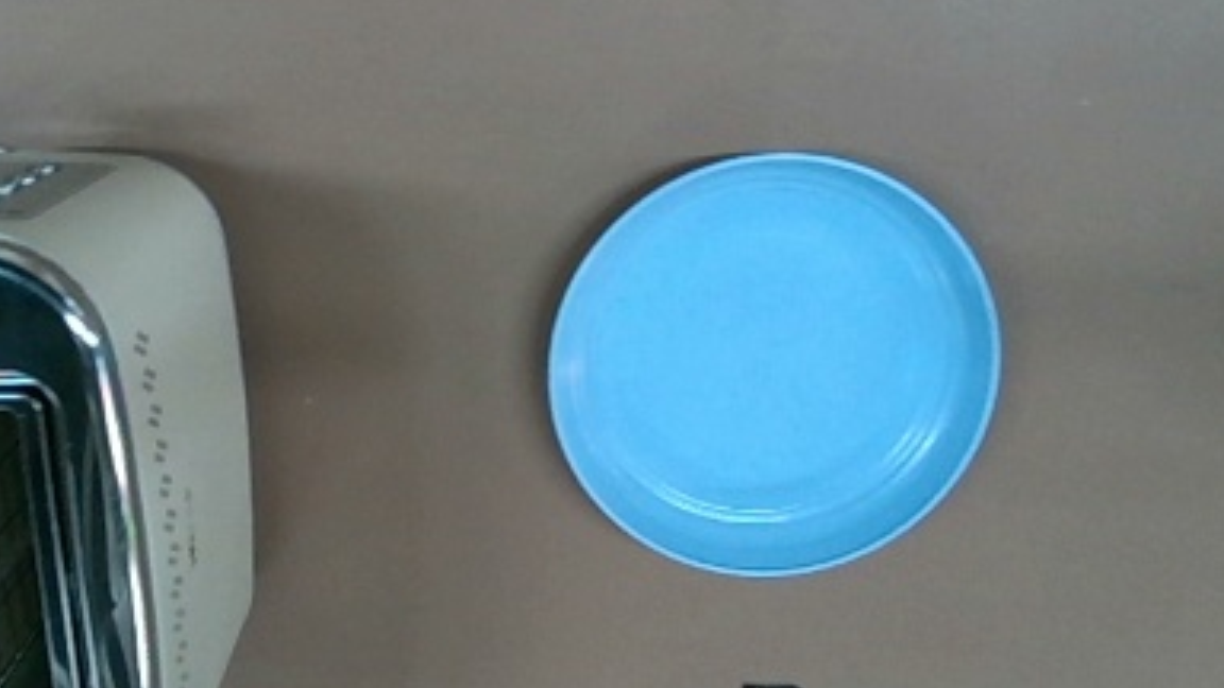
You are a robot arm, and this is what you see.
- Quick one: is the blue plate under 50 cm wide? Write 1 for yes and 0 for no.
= 1
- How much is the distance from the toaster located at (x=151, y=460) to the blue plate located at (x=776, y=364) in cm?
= 28.7
